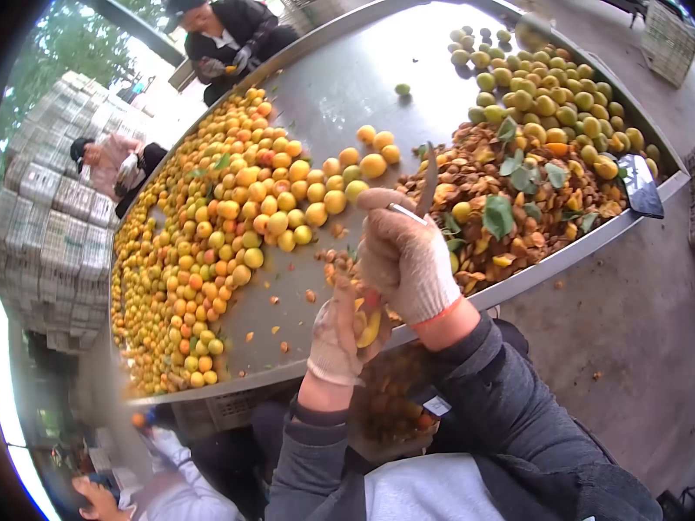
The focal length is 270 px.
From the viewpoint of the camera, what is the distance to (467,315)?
0.762 feet

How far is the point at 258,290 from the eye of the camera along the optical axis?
57.7cm

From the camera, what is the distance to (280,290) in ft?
1.80

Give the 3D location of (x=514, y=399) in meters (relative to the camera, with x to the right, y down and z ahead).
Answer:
(0.172, 0.147, 0.212)

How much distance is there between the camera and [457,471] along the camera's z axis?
0.736 feet

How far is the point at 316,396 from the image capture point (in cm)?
26.7

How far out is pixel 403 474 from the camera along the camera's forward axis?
25.0 centimetres

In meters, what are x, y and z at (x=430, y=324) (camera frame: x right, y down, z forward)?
(0.077, 0.061, 0.238)

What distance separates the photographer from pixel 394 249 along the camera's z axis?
0.741 ft

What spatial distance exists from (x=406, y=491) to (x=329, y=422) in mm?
126

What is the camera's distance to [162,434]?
0.55 meters

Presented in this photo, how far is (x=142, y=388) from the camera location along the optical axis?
760mm

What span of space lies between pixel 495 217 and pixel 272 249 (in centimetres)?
44.2

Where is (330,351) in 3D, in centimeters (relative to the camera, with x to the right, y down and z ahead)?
(-1.8, 9.2, 26.1)
